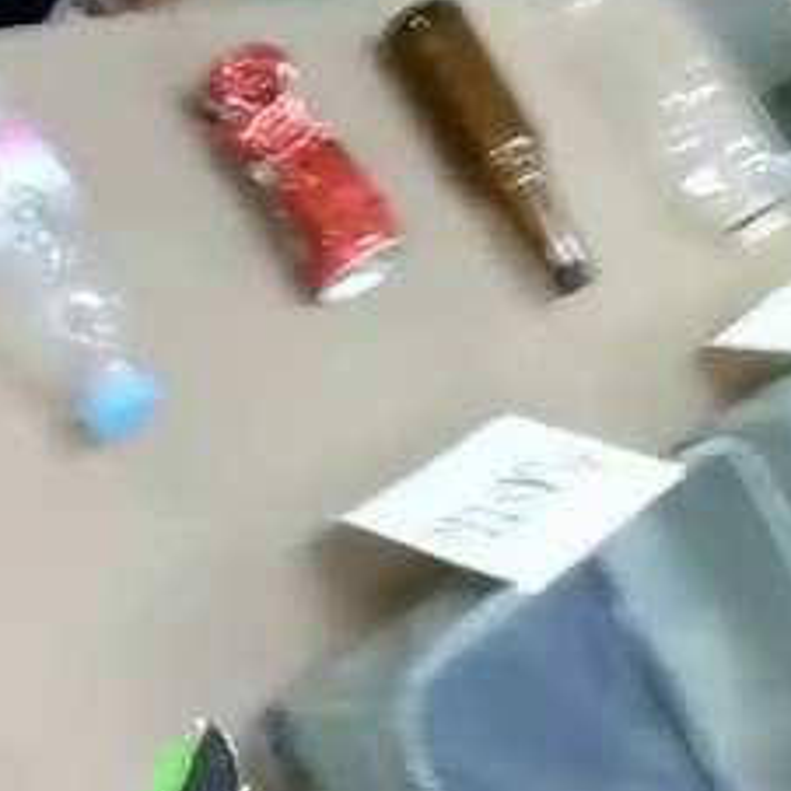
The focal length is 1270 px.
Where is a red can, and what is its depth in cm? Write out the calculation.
Location: (337, 218)
Opposite edges: (234, 55), (372, 286)
Size in pixels = √((372 − 234)² + (286 − 55)²) = 269 px
True size ≈ 13.6 cm
Distance from the camera = focal length × true size ÷ size in pixels = 1270 × 13.6 ÷ 269 = 64.2 cm
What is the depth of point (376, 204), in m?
0.610
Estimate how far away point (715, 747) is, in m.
0.681
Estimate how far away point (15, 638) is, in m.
0.457
